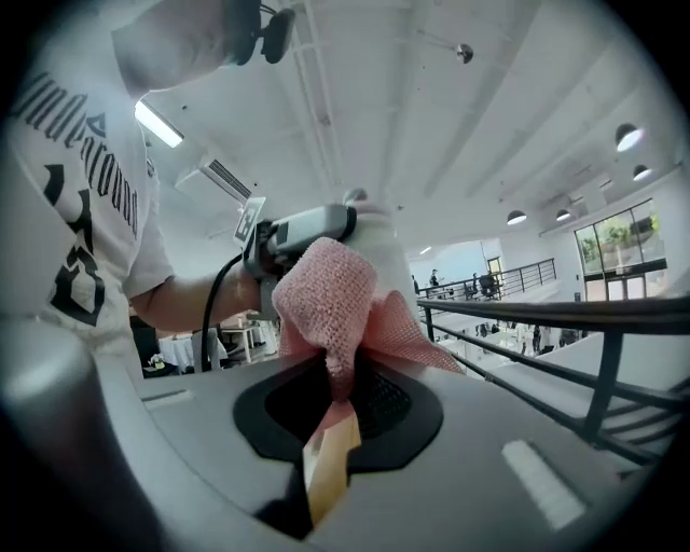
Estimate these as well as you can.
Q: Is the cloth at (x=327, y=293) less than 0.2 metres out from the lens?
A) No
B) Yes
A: B
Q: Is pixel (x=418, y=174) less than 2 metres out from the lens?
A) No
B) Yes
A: A
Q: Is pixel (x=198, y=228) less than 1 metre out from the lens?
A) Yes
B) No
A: B
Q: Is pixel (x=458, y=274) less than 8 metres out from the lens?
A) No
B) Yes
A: B
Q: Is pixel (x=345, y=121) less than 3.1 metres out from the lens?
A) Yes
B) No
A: A
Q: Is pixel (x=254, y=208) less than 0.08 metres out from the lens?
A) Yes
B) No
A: B
